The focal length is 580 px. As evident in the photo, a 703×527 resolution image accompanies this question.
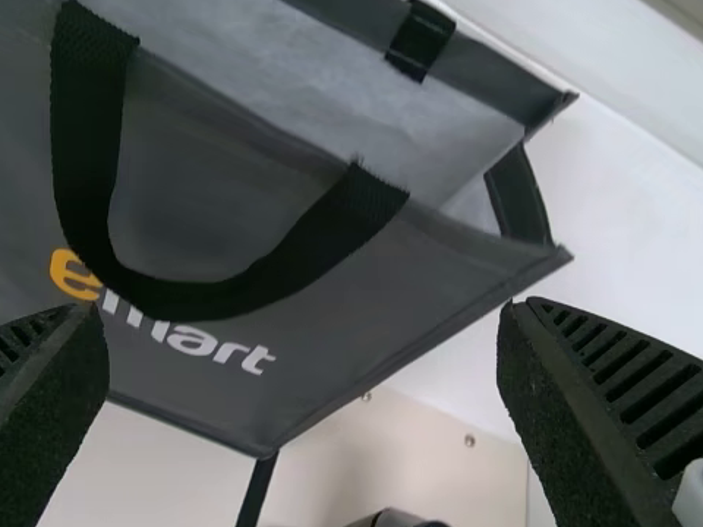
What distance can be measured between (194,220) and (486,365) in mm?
396

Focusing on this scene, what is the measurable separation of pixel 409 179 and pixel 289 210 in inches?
5.66

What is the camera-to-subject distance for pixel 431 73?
0.322 metres

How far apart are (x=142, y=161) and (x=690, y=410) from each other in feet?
0.742

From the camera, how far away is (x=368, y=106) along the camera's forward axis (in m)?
0.344

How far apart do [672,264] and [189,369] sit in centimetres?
36.3

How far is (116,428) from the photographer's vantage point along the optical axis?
50.8 centimetres

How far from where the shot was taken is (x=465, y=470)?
0.649 metres

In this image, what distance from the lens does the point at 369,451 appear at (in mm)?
608

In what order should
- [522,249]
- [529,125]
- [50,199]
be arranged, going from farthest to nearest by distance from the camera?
[529,125] → [50,199] → [522,249]

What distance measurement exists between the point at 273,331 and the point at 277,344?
0.015 metres

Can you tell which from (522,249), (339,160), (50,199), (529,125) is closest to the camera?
(339,160)

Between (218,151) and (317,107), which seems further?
(317,107)

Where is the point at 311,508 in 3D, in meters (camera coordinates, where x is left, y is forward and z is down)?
(0.039, 0.548, 0.237)

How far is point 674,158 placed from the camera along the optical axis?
363 mm

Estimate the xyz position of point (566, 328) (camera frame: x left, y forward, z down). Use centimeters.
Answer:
(-3.8, 10.3, 1.2)

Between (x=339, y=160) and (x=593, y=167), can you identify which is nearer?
(x=339, y=160)

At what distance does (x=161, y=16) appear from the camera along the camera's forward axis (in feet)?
1.042

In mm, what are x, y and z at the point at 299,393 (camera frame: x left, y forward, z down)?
(38, 413, 94)

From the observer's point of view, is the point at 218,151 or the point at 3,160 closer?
the point at 218,151

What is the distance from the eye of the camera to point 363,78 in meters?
0.330

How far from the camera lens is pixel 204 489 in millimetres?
514

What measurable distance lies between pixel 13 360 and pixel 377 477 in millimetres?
551
